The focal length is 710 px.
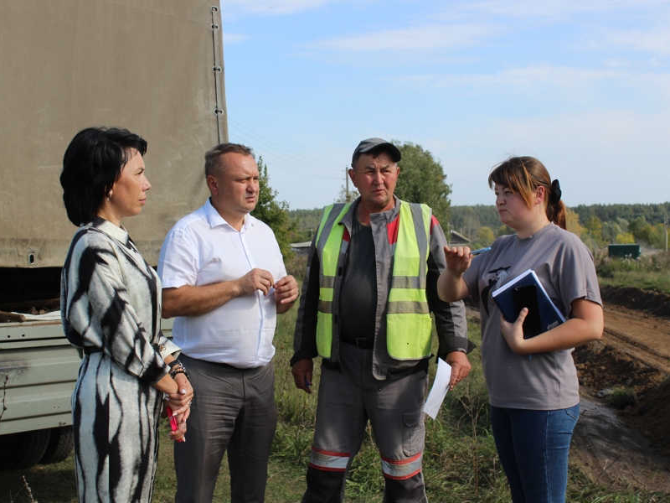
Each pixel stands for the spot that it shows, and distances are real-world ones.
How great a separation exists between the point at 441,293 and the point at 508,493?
1772 mm

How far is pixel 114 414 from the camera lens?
91.5 inches

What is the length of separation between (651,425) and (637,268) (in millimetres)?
25496

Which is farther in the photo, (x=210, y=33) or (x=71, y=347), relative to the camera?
(x=210, y=33)

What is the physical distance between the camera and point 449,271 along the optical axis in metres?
3.17

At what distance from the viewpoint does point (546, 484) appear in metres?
2.73

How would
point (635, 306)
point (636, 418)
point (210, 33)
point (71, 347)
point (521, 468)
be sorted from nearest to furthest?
1. point (521, 468)
2. point (71, 347)
3. point (210, 33)
4. point (636, 418)
5. point (635, 306)

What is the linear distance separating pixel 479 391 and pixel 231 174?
16.8 feet

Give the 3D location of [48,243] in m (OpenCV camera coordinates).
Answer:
(-1.71, -0.05, 4.24)

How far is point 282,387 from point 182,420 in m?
4.14

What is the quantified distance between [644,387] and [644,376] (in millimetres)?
764

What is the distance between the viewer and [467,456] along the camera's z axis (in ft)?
16.8

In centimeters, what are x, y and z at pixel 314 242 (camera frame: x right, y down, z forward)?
(-11, -5, 370)

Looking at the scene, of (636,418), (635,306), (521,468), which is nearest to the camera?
(521,468)

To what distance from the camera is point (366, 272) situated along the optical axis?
3.55 metres

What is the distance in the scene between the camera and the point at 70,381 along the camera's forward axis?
4072 mm

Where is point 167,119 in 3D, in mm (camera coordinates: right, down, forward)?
(-1094, -864, 4655)

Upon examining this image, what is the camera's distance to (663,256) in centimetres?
3672

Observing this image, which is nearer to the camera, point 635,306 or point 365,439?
point 365,439

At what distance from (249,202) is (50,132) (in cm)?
156

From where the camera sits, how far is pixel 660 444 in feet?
24.4

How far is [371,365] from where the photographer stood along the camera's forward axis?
3457 millimetres

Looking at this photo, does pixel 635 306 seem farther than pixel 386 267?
Yes
